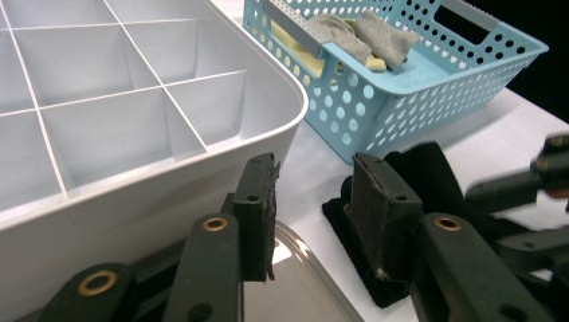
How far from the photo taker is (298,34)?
0.718 feet

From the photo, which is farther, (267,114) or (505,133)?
(505,133)

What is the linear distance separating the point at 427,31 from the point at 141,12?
1.234 feet

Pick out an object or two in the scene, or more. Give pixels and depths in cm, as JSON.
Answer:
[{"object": "black sock", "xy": [432, 172], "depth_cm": 17.1}]

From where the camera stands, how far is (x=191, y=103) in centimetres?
19.5

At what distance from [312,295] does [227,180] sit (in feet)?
0.275

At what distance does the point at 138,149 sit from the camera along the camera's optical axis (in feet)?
0.637

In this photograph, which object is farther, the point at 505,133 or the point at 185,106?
the point at 505,133

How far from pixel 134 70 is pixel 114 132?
6.7 cm

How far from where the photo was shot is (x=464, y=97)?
0.937ft

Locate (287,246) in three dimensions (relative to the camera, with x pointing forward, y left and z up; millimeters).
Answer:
(183, -2, -54)

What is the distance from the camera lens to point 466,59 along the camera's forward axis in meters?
0.390

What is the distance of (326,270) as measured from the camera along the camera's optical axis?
18.1cm

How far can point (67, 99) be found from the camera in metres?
0.221

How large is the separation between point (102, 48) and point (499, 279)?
0.257 m

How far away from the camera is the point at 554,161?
0.538 ft

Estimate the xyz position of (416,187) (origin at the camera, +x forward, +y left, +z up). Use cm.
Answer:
(17.5, -7.9, -1.6)
